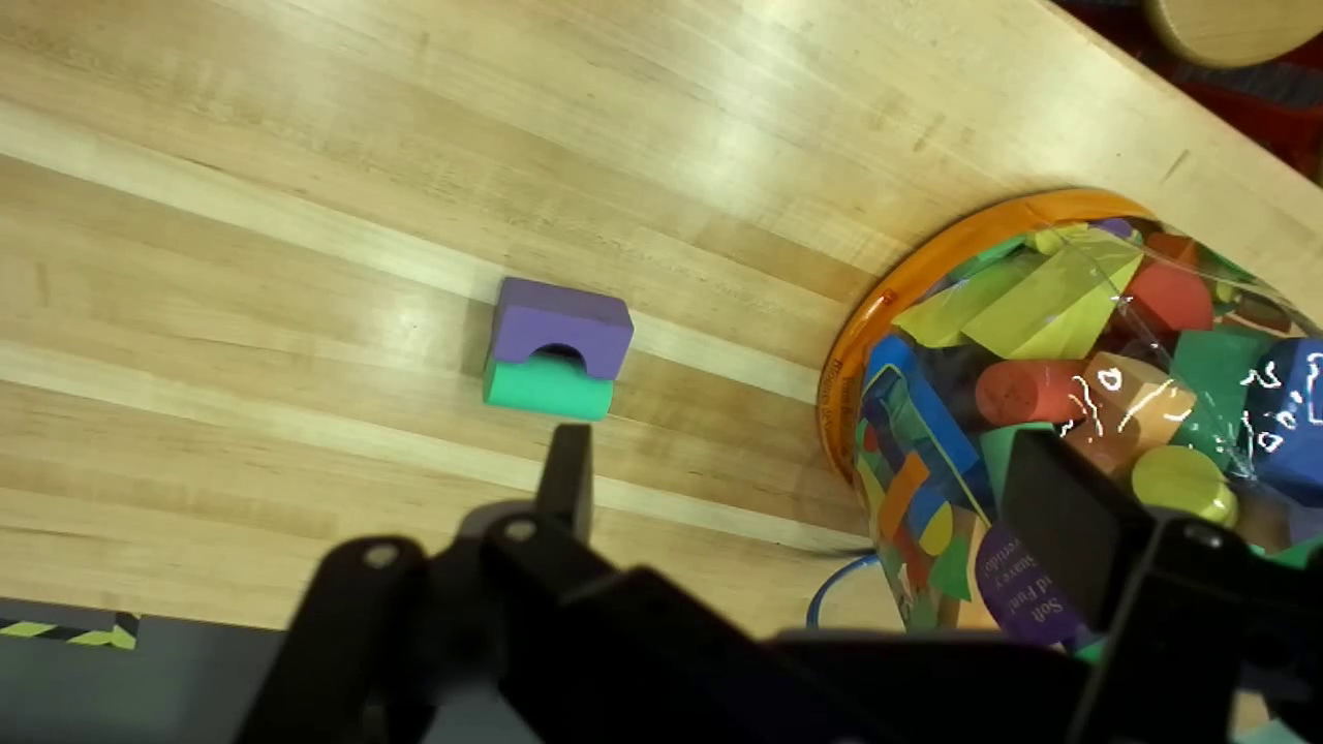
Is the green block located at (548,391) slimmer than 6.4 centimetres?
yep

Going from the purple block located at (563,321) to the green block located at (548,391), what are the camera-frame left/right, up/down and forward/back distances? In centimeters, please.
1.2 to the left; 4.0 down; 2.2 forward

